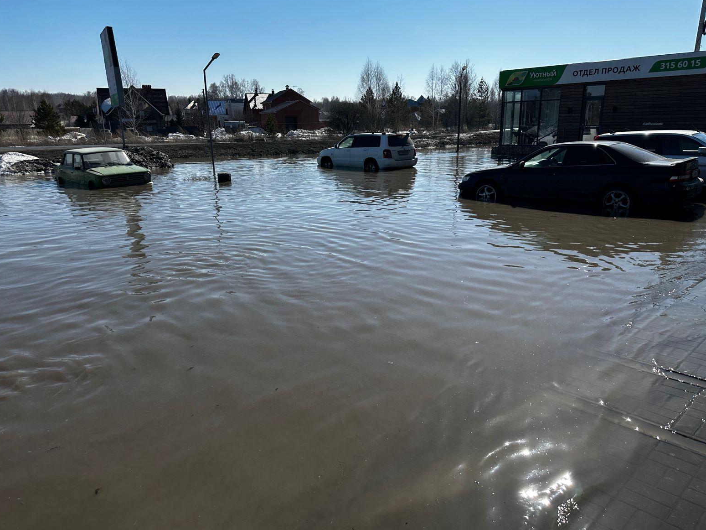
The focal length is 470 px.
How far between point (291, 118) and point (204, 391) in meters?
71.8

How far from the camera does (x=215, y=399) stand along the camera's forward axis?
367cm

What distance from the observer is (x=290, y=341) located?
4588mm

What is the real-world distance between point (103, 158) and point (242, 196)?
6.57 metres

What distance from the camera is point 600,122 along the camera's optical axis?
75.9 ft

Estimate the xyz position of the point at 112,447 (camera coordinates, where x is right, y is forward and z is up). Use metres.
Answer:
(-1.61, 3.16, -1.22)

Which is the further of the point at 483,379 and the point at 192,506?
the point at 483,379

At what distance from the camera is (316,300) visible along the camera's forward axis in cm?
562

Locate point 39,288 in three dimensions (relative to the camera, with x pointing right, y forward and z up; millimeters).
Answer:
(-4258, 6406, -313)

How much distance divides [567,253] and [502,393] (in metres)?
4.62

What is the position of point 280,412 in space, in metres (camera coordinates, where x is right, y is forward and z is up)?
(-0.54, 3.49, -1.09)

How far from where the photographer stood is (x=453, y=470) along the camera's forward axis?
9.36 ft

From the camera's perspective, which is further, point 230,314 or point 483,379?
point 230,314

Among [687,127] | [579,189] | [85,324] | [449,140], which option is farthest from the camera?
[449,140]

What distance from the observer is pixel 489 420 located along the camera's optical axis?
3.32 meters

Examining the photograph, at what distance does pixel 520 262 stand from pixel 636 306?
1981mm

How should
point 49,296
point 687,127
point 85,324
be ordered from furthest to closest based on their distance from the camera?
1. point 687,127
2. point 49,296
3. point 85,324

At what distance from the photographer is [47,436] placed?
3.28 metres

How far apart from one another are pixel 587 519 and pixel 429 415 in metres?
1.16

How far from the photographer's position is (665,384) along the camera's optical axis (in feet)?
12.1

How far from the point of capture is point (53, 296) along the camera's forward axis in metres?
6.03

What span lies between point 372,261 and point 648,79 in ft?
68.7

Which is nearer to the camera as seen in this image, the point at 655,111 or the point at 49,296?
the point at 49,296
